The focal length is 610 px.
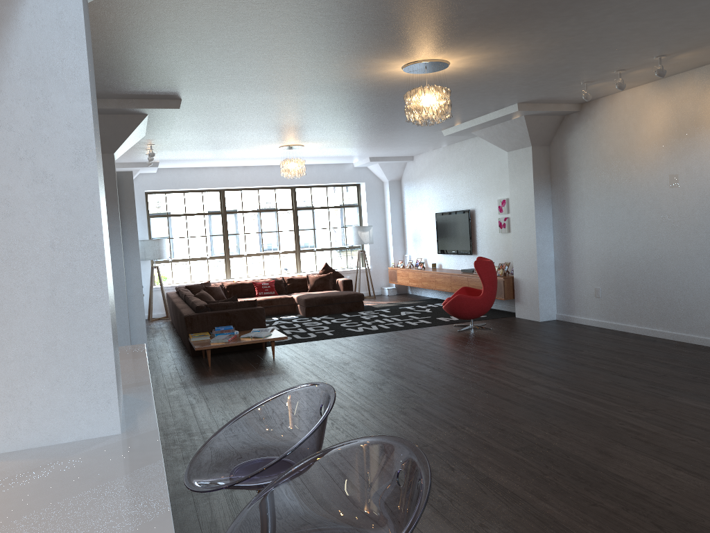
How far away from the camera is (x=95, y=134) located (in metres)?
2.16

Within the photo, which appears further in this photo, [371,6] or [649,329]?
[649,329]

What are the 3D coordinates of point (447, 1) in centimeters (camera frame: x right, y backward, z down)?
(62, -411, -177)

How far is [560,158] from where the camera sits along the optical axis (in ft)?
28.6

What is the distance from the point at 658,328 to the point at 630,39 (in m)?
3.58

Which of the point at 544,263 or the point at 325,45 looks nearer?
the point at 325,45

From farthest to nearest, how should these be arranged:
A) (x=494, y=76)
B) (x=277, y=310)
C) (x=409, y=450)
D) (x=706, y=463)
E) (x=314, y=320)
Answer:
(x=277, y=310) > (x=314, y=320) > (x=494, y=76) > (x=706, y=463) > (x=409, y=450)

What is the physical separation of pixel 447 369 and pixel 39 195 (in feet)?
16.4

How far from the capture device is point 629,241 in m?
7.64

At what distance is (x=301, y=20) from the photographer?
14.1ft

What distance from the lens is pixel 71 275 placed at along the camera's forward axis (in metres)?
2.07

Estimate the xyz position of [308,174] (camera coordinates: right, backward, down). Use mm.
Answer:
(-1003, -13376, -1999)

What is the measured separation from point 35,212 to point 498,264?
9087 mm

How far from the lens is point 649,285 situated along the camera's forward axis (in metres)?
7.40

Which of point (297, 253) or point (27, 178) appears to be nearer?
point (27, 178)

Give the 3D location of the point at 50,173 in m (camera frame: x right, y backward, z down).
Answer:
(-1.01, -2.03, -0.31)

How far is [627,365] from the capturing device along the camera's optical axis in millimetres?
6092

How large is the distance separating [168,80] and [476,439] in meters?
4.12

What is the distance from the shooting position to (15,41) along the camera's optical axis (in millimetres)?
1985

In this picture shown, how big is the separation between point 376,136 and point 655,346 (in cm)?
524

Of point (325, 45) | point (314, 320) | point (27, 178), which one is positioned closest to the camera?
point (27, 178)

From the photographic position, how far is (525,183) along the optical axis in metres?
9.02

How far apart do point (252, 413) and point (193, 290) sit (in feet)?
31.6
